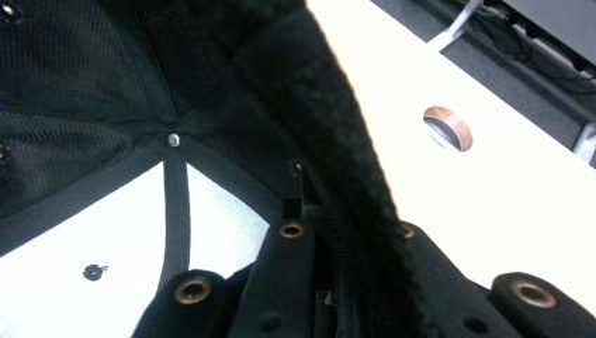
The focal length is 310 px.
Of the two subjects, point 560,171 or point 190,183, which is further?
point 560,171

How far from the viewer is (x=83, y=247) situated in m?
0.158

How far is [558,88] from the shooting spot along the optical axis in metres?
1.492

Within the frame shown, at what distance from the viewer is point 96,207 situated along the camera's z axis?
168 mm

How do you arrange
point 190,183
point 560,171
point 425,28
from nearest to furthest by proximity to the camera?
point 190,183 → point 560,171 → point 425,28

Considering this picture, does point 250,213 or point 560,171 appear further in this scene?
point 560,171

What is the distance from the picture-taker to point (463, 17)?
1.343 metres

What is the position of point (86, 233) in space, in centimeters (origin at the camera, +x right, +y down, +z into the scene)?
(-11.2, 3.4, 16.1)

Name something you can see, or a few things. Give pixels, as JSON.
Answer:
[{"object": "cap", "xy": [90, 85]}]

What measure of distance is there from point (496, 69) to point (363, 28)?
147.7 cm

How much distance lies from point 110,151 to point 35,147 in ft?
0.120

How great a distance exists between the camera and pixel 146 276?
159mm

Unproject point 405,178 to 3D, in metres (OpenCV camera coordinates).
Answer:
(0.082, 0.007, 0.231)

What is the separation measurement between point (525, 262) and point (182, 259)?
235mm

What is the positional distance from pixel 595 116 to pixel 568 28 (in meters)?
0.547

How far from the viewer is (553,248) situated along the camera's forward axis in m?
0.232

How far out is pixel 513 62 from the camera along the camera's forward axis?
4.933 feet

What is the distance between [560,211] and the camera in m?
0.253
